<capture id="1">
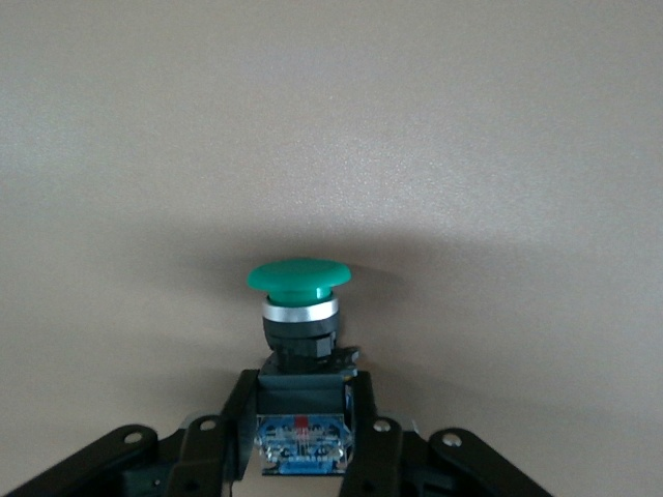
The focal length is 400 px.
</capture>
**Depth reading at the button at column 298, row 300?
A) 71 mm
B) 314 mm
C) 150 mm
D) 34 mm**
C

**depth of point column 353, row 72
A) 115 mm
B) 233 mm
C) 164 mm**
C

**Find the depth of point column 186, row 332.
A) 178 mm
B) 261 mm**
A

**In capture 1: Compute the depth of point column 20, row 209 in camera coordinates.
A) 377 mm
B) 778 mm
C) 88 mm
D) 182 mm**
D

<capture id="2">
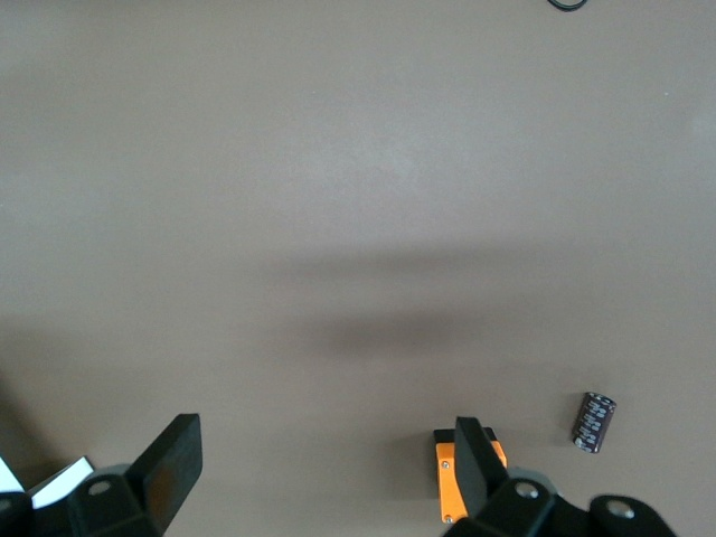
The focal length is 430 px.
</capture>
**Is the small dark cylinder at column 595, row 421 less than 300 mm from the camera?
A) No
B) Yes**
A

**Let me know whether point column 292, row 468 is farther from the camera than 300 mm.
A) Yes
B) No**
A

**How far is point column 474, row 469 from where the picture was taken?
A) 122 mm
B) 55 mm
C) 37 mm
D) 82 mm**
A

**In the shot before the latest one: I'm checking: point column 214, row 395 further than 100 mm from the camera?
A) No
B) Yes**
B

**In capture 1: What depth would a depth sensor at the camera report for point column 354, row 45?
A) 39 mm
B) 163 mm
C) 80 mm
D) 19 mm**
B

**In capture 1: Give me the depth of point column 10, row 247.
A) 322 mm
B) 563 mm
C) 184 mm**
C

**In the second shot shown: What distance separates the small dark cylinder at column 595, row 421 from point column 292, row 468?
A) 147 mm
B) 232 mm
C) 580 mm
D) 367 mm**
D

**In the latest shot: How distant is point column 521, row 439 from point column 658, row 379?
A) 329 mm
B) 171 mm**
B

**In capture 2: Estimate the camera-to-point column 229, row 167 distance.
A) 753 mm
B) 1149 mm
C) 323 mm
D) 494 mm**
D

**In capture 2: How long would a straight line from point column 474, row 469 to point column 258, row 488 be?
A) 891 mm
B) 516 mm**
B

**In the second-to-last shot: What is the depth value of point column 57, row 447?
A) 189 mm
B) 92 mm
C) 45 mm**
A

